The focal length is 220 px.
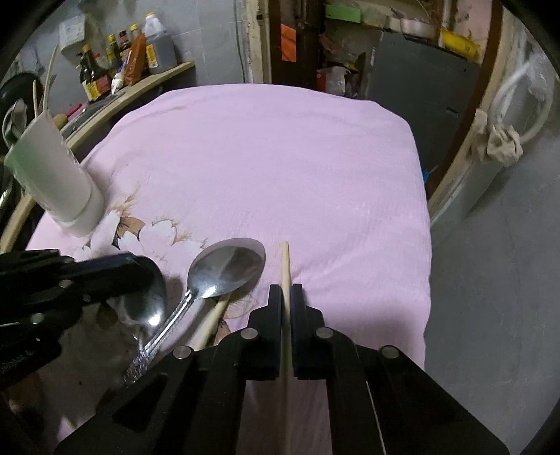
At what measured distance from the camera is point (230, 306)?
120mm

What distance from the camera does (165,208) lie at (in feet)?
0.53

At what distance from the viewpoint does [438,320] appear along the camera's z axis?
59.6cm

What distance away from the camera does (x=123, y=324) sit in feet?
0.35

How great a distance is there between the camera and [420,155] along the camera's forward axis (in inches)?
34.31

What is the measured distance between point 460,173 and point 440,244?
0.36 meters

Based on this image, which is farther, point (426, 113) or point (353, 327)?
point (426, 113)

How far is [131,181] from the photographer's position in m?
0.18

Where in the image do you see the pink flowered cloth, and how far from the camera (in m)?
[280, 157], 0.187 m

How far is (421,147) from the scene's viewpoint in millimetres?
837

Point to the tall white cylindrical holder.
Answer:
(56, 182)

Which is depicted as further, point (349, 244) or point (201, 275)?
point (349, 244)

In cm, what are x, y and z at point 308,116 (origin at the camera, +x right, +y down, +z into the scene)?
(3.2, -14.2, 22.4)

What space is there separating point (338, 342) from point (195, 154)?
0.668 ft

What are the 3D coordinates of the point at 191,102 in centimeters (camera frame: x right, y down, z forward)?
(-13.2, -19.5, 25.0)

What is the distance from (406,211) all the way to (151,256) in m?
0.20

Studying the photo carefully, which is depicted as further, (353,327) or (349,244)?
(349,244)

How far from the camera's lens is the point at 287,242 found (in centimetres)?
14.3
